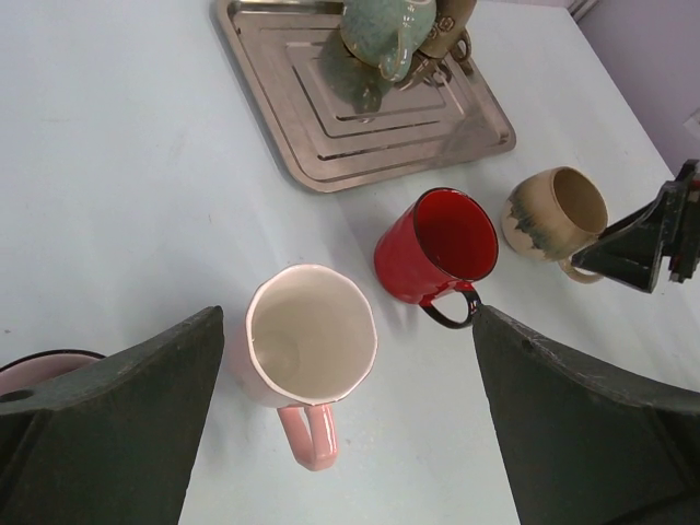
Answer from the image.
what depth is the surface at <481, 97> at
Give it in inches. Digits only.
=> 23.2
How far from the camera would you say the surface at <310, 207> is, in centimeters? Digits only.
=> 41.5
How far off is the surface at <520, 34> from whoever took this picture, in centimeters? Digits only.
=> 71.2
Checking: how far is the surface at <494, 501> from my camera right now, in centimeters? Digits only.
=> 38.6
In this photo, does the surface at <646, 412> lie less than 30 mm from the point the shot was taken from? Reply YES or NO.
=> NO
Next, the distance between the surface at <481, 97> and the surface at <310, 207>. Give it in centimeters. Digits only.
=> 33.2
